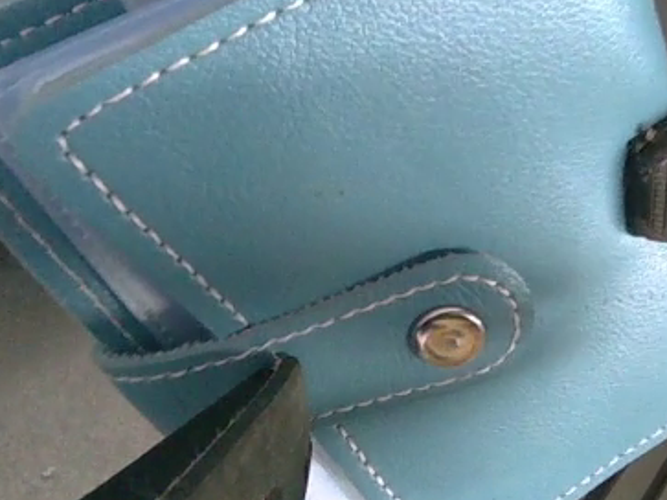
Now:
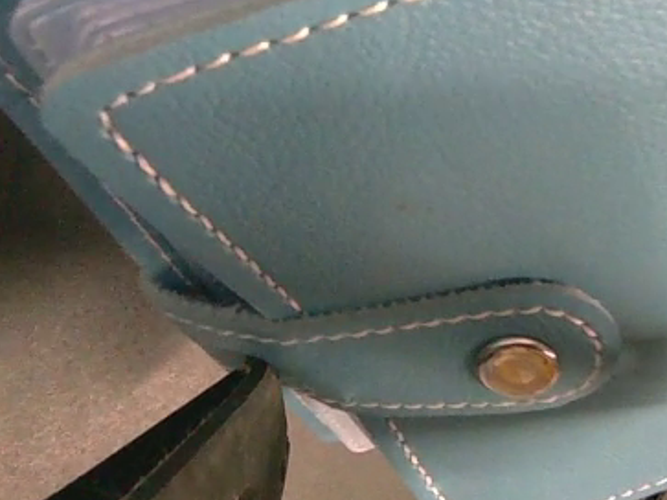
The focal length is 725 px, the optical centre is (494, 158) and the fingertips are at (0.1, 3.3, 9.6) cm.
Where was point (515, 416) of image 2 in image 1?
[458, 391]
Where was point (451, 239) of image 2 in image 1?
[366, 220]
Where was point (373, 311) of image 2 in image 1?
[315, 307]
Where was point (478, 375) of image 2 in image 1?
[418, 353]
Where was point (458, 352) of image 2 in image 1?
[396, 332]
